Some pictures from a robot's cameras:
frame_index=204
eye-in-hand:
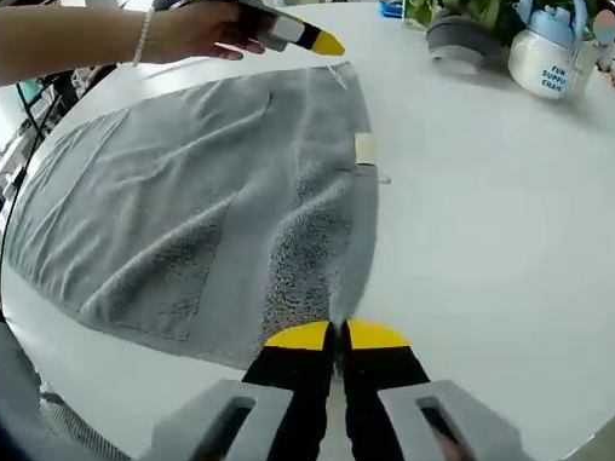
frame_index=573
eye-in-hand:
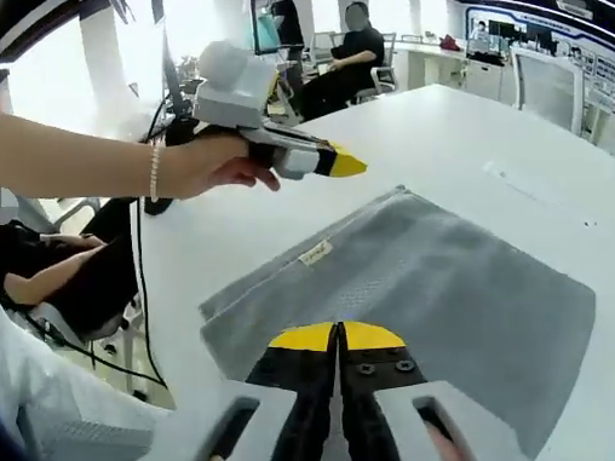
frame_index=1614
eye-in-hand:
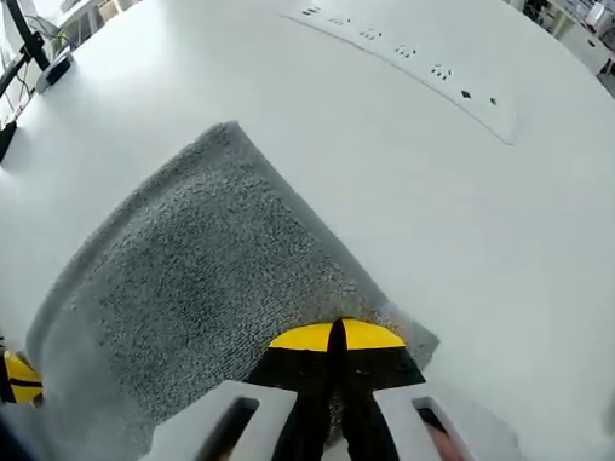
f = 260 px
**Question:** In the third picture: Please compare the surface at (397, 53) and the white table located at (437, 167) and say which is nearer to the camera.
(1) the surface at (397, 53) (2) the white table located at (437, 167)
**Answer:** 2

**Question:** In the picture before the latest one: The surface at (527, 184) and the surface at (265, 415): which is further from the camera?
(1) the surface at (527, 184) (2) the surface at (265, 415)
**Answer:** 1

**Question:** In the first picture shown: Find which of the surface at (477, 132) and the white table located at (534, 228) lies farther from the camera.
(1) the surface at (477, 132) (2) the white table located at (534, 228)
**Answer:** 1

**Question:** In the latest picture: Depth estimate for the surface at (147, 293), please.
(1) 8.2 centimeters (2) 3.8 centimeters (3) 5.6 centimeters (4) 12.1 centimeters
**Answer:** 4

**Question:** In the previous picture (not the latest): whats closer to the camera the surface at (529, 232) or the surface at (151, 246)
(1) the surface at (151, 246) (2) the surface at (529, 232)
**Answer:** 2

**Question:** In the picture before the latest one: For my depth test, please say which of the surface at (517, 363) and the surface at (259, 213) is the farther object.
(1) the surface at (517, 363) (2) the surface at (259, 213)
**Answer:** 2

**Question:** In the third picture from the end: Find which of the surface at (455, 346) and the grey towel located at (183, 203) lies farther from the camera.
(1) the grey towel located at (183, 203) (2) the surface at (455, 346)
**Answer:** 1

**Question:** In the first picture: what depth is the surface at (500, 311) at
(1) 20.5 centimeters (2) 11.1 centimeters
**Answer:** 2

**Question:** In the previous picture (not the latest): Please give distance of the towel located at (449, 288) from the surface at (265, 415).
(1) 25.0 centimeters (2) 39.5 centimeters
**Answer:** 1

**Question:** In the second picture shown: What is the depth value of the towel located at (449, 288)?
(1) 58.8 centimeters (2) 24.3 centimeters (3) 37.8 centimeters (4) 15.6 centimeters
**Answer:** 2

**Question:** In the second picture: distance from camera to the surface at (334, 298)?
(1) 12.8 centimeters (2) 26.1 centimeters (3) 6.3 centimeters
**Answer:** 2

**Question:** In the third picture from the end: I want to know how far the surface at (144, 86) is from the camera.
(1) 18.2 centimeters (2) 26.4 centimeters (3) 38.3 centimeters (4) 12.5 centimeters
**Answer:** 3

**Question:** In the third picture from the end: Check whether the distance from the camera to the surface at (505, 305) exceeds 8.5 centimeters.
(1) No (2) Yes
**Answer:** 2

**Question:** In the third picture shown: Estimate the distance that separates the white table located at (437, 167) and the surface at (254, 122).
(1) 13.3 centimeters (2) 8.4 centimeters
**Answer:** 1

